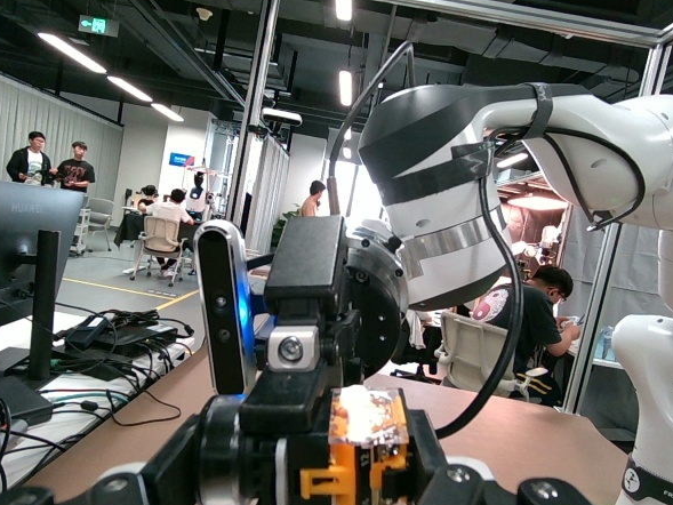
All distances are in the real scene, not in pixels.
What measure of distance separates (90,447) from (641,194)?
34.05 inches

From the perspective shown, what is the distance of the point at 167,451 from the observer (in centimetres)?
12.8

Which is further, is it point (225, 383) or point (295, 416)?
point (225, 383)

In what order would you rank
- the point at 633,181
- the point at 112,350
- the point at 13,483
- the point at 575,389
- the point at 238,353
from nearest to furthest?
the point at 238,353 < the point at 633,181 < the point at 13,483 < the point at 112,350 < the point at 575,389

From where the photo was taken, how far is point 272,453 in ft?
0.420

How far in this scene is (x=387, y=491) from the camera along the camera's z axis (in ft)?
0.409

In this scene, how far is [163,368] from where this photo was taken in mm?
1131

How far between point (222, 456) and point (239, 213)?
4.143 ft

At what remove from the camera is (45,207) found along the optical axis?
3.389 ft

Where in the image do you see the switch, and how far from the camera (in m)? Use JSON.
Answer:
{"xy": [362, 463], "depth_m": 0.125}

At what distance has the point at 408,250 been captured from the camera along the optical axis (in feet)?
1.169

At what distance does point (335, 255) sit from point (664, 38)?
4.766 feet

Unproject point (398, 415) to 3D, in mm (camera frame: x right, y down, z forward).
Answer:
(19, 51, 138)

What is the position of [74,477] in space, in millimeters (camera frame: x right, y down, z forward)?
(-399, 342, 661)

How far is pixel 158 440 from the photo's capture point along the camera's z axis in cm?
79.2

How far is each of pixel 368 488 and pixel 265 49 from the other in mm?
1412

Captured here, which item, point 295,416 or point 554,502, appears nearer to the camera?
point 554,502

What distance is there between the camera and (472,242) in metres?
0.344
